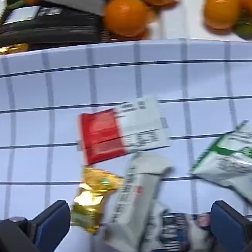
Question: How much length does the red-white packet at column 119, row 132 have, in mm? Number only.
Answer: 74

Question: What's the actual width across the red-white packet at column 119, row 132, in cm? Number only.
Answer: 4.1

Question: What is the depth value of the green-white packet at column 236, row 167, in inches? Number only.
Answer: 7.9

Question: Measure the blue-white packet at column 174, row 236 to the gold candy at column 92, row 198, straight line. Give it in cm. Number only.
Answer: 7.0

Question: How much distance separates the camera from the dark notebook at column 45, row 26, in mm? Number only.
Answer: 277

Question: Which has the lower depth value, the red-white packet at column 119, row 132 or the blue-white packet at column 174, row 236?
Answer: blue-white packet

